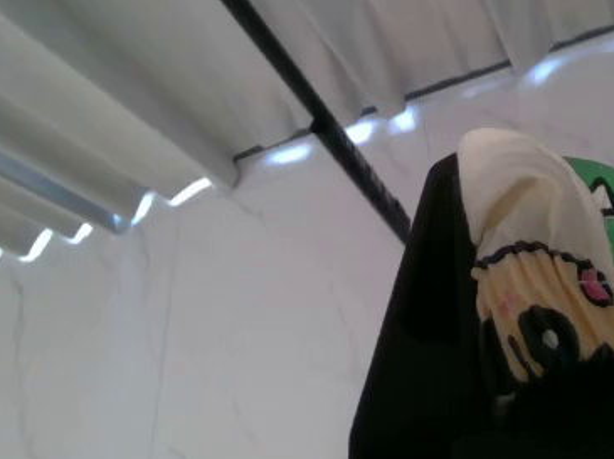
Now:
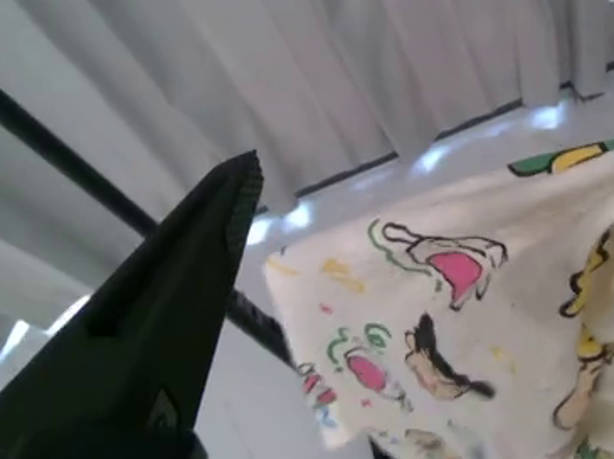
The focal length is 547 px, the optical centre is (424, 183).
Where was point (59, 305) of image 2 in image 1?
[183, 181]
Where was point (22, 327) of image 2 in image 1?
[150, 196]
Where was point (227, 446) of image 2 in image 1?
[330, 323]
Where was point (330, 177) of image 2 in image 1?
[440, 82]
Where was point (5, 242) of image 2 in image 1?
[141, 118]
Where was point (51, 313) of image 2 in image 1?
[176, 187]
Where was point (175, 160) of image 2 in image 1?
[293, 52]
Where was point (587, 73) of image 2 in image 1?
out of view
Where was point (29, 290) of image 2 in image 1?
[158, 165]
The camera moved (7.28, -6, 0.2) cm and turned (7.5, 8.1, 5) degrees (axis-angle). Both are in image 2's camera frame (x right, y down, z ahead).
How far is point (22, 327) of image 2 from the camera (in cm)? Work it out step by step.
In image 1: (150, 196)
Lens distortion: too large to triangulate
Depth ≈ 151.5 cm
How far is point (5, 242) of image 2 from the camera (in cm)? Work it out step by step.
In image 1: (141, 118)
Lens distortion: too large to triangulate
Depth ≈ 125.8 cm
